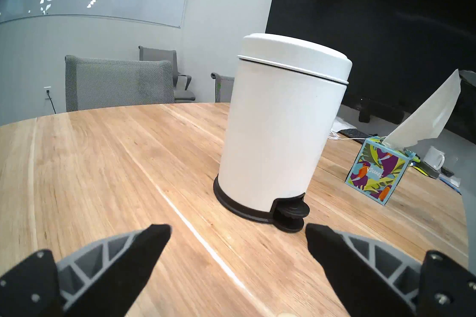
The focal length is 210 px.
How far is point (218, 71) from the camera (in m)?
2.00
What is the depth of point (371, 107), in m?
1.04
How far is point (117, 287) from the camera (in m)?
0.07
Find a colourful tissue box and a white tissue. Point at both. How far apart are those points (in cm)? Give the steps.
Colourful tissue box: at (378, 168), depth: about 46.8 cm
White tissue: at (426, 122), depth: about 35.0 cm
Offset in the image plane: about 9.3 cm
Depth offset = 46.8 - 35.0 = 11.8 cm
Distance = sqrt(offset in the image plane^2 + depth offset^2) = sqrt(9.3^2 + 11.8^2) = 15.0 cm
